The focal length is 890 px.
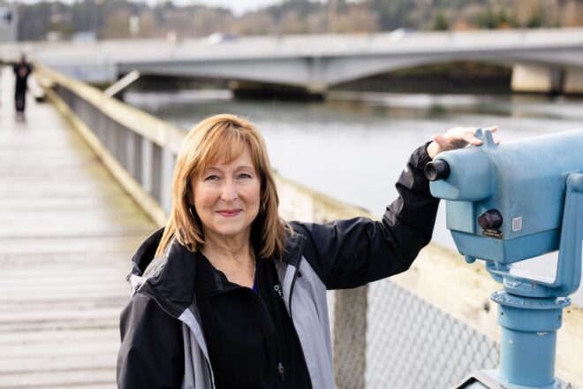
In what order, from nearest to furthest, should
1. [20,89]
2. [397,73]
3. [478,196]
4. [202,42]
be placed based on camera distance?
[478,196] → [20,89] → [202,42] → [397,73]

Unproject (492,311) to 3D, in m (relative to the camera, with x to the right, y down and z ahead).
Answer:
(0.51, 0.30, 2.27)

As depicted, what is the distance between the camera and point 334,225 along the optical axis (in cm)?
233

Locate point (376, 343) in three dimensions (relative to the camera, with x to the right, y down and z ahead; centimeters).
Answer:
(69, 121, 720)

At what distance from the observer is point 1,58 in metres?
57.0

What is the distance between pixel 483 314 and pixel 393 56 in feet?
155

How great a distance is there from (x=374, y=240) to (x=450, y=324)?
4638 mm

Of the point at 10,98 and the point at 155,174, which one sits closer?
the point at 155,174

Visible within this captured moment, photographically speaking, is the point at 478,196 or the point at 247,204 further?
the point at 247,204

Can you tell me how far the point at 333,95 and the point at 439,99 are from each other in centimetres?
1000

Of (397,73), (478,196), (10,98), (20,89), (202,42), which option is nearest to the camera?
(478,196)

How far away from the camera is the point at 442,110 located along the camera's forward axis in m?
41.1

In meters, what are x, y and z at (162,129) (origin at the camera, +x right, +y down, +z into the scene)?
(-0.94, -0.47, 6.46)

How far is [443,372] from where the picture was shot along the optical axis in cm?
644

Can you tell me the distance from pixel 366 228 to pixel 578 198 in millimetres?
701

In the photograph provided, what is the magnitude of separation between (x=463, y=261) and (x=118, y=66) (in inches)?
1697

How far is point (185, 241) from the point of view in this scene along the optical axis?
80.7 inches

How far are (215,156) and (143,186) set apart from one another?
641cm

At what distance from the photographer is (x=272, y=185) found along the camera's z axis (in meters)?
2.17

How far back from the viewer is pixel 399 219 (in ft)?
7.40

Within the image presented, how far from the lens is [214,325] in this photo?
6.49 feet

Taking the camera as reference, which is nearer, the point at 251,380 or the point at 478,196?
the point at 478,196

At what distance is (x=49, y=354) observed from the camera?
402cm
